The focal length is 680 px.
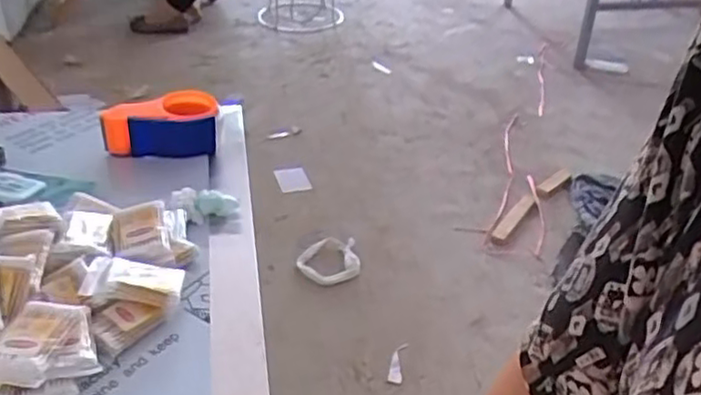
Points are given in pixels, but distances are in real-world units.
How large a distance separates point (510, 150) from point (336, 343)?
88.7 centimetres

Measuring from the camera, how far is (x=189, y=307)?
0.694m

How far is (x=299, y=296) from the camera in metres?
1.392

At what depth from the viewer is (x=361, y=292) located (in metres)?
1.435

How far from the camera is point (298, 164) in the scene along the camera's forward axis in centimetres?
185.2

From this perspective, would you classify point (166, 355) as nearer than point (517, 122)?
Yes

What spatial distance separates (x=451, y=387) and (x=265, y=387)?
670 millimetres

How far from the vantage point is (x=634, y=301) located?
0.825 feet

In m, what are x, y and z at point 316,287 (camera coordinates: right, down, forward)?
(-0.072, 0.189, 1.426)

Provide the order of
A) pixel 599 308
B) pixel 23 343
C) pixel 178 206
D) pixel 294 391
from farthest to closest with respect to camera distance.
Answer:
pixel 294 391
pixel 178 206
pixel 23 343
pixel 599 308

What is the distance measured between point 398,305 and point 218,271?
2.305 ft

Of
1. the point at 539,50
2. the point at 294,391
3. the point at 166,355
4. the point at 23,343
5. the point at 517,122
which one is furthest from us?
the point at 539,50

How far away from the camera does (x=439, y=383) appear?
4.039 feet

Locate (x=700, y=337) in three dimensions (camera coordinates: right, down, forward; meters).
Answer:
(0.108, 0.043, 0.209)

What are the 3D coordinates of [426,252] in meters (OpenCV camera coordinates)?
(0.174, 0.126, 1.548)

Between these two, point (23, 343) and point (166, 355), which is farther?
point (166, 355)

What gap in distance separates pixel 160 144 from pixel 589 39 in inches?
76.72

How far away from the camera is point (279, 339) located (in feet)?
4.184

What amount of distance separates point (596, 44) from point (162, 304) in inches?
87.44

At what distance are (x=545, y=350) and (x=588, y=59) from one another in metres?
2.327

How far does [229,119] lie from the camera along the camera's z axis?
3.325ft

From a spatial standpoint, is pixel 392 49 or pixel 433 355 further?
pixel 392 49

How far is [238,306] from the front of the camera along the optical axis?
719 mm
